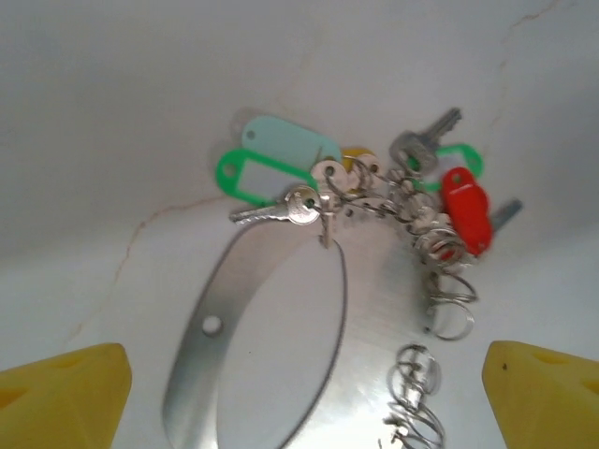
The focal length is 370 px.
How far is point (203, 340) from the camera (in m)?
0.161
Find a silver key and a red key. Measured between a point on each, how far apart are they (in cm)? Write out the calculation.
Silver key: at (300, 206), depth ≈ 17.5 cm
Red key: at (464, 196), depth ≈ 19.5 cm
Gap in the image plane ≈ 8.7 cm
Depth gap = 19.5 - 17.5 = 2.0 cm
Total distance = √(gap in the image plane² + depth gap²) = √(8.7² + 2.0²) = 8.9 cm
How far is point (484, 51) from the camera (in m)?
0.215
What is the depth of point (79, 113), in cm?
15.1
